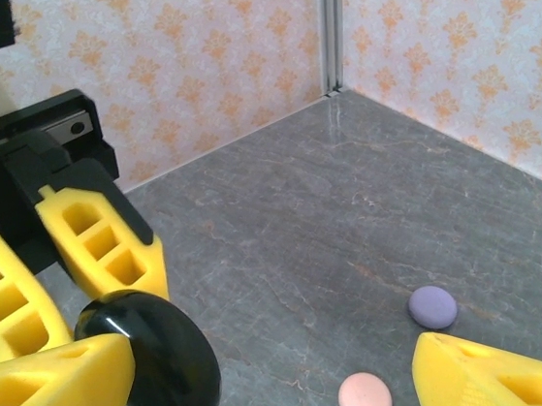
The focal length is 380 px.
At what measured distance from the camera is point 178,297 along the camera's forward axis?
489mm

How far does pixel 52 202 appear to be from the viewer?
0.412ft

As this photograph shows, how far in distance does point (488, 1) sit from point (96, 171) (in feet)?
1.998

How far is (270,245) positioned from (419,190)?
9.53 inches

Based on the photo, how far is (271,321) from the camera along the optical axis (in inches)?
17.50

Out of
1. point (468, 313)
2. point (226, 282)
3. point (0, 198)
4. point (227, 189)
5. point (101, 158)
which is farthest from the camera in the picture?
point (227, 189)

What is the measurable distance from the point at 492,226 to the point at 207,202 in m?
0.419

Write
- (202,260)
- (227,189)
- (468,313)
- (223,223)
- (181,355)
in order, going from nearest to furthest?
(181,355), (468,313), (202,260), (223,223), (227,189)

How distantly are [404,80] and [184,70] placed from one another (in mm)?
417

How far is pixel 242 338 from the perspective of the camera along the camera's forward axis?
43.4 centimetres

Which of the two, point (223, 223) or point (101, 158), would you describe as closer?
point (101, 158)

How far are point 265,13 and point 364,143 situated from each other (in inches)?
12.61

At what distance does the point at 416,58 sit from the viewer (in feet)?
2.237

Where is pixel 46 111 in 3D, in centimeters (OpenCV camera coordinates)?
(-8.9, -3.6, 15.0)

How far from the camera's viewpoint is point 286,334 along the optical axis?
0.429m

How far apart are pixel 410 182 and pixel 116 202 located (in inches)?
20.78

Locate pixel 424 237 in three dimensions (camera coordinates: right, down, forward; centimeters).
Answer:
(20.4, 4.7, 50.3)

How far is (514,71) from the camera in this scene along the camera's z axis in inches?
21.43

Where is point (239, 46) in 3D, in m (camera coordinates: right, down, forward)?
(-0.062, -0.305, 0.739)

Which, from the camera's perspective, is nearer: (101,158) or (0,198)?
(0,198)

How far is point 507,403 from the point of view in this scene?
60mm

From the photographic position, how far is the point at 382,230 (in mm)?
524

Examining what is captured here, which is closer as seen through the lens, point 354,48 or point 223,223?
point 223,223
